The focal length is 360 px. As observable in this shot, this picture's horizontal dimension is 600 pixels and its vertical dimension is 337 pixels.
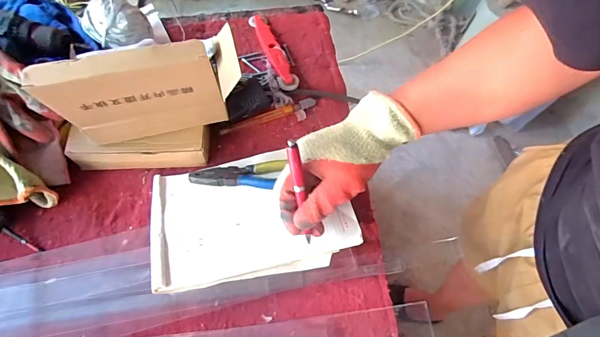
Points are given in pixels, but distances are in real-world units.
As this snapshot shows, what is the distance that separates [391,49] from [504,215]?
4.583 feet

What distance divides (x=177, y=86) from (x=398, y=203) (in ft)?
3.596

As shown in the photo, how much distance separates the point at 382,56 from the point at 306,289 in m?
1.562

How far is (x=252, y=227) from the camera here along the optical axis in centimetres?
46.5

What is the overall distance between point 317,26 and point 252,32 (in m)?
0.121

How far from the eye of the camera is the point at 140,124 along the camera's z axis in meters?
0.484

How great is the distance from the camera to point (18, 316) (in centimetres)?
43.5

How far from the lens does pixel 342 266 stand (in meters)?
0.465

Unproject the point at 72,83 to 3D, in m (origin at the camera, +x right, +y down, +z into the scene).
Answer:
(-0.231, -0.087, 0.366)

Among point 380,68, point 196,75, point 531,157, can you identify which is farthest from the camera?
point 380,68

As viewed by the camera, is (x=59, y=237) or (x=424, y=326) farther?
(x=424, y=326)

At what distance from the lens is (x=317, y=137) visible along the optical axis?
0.410m

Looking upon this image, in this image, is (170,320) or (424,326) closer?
(170,320)

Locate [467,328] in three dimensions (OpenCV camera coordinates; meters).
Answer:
(0.562, 0.536, 1.205)

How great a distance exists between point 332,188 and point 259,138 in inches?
8.21

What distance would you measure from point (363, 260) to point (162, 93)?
1.075 feet

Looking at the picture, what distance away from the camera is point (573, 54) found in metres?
0.336

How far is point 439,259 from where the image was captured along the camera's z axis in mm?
1244

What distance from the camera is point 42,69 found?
1.186 ft

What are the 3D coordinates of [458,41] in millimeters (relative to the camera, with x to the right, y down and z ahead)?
(802, -643, 1816)

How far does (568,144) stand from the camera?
525 millimetres

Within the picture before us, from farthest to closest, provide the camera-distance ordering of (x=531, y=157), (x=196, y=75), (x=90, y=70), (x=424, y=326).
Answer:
(x=424, y=326) > (x=531, y=157) > (x=196, y=75) > (x=90, y=70)
